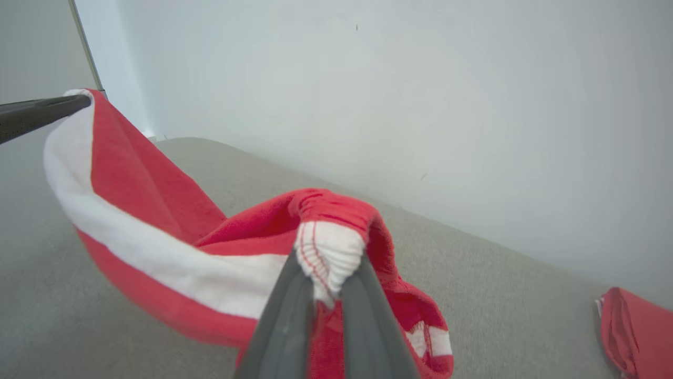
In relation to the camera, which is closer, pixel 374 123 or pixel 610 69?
pixel 610 69

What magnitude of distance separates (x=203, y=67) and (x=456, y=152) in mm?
724

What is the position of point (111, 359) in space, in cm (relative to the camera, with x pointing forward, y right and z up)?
(19.6, -17.8, -11.9)

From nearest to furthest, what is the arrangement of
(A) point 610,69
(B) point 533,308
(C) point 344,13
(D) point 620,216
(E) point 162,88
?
(B) point 533,308 < (A) point 610,69 < (D) point 620,216 < (C) point 344,13 < (E) point 162,88

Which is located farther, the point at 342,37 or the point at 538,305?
the point at 342,37

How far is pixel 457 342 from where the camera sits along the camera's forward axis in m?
0.219

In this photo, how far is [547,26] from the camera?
0.342 metres

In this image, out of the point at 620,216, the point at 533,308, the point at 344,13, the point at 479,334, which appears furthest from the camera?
the point at 344,13

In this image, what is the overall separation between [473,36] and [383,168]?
0.271 m

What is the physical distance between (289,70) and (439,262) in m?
0.527

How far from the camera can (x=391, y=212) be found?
41.2cm

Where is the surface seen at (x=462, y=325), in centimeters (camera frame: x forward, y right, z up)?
(23.4, 11.6, -10.6)

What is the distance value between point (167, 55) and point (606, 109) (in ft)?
3.518

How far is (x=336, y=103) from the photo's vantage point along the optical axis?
56.1 centimetres

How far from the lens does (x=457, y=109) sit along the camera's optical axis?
444mm

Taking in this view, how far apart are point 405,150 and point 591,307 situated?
0.367 m

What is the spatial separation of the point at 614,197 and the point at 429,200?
28.2 centimetres

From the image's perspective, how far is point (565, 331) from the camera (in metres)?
0.237

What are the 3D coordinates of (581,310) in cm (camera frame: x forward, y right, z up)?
(26.3, 26.1, -10.7)

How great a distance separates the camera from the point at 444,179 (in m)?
0.501

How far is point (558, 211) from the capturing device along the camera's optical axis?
42.1 centimetres

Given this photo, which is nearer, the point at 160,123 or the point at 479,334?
the point at 479,334

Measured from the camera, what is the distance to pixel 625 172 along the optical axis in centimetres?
35.6
